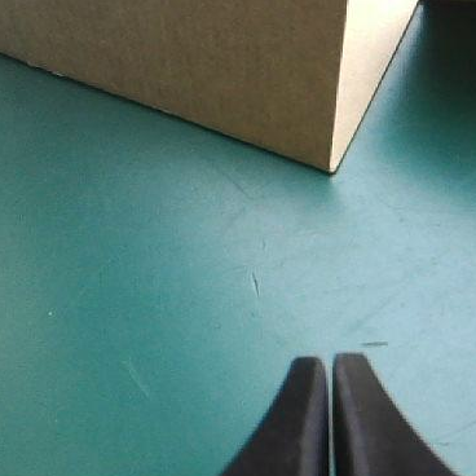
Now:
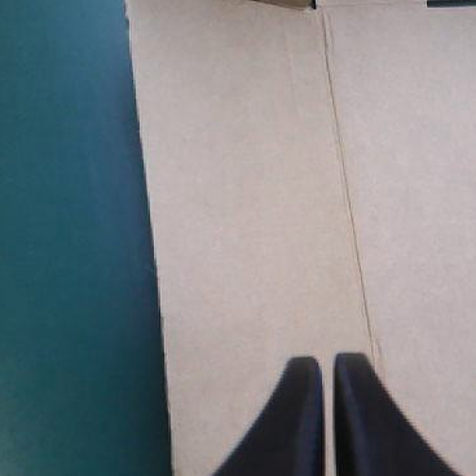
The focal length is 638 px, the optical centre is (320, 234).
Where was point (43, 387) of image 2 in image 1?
out of view
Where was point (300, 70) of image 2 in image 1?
out of view
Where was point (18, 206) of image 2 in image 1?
out of view
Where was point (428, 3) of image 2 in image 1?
out of view
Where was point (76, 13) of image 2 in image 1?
out of view
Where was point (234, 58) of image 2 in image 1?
out of view
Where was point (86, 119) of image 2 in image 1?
out of view
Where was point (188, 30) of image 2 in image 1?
out of view
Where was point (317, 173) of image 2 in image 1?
out of view
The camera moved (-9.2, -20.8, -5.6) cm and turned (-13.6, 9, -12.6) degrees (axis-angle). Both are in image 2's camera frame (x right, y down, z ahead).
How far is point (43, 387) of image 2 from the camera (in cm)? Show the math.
In image 1: out of view, so can't triangulate
Depth ~ 28.6 cm
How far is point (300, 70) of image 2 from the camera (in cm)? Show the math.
In image 1: out of view, so can't triangulate
Depth ~ 33.5 cm
